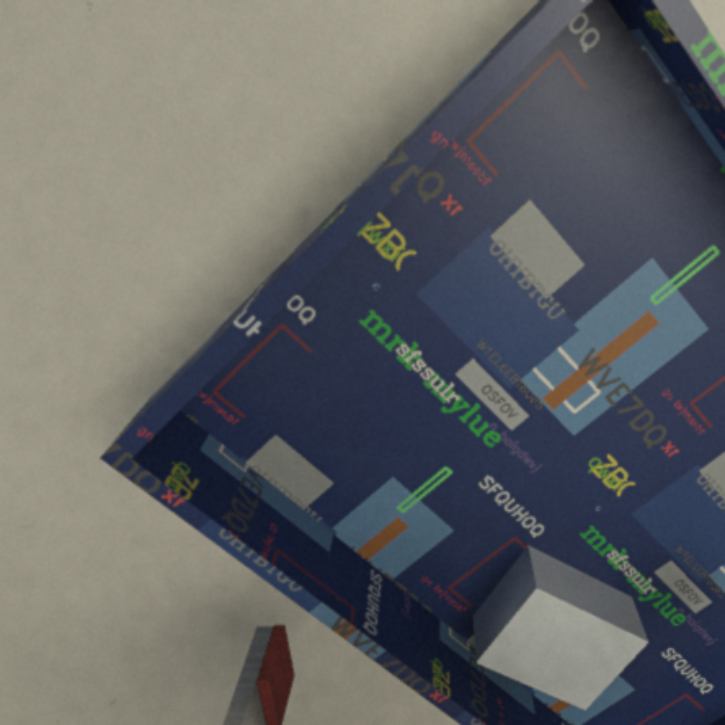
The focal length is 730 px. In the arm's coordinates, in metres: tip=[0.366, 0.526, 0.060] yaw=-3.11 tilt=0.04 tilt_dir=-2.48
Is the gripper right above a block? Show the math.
Block: at (557, 629)
Where the gripper would land: (518, 616)
Offset right in the picture ≈ 0.009 m
Offset up in the picture ≈ -0.004 m
Picture right, in the arm's axes = (cos(yaw), sin(yaw)) = (cos(-3.11), sin(-3.11)) = (-1.000, -0.032)
Picture up, in the arm's axes = (-sin(yaw), cos(yaw)) = (0.032, -1.000)
Move = offset right × picture right + offset up × picture up = 0.009 × (-1.000, -0.032) + (-0.004) × (0.032, -1.000) = (-0.009, 0.004) m
New position = tip + move = (0.366, 0.526) + (-0.009, 0.004) = (0.357, 0.530) m
Length of the move = √((-0.009)² + 0.004²) = 0.010 m
Lined up (within 0.02 m)? 0.010 < 0.02, so yes
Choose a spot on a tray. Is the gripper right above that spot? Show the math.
Tray: at (603, 426)
Where the gripper would land: (518, 616)
Offset right in the picture ≈ 0.019 m
Offset up in the picture ≈ 0.038 m
Picture right, in the arm's axes = (cos(yaw), sin(yaw)) = (cos(-3.11), sin(-3.11)) = (-1.000, -0.032)
Picture up, in the arm's axes = (-sin(yaw), cos(yaw)) = (0.032, -1.000)
Move = offset right × picture right + offset up × picture up = 0.019 × (-1.000, -0.032) + 0.038 × (0.032, -1.000) = (-0.018, -0.039) m
New position = tip + move = (0.366, 0.526) + (-0.018, -0.039) = (0.348, 0.487) m
Length of the move = √((-0.018)² + (-0.039)²) = 0.043 m
Lined up (within 0.02 m)? 0.043 ≥ 0.02, so no
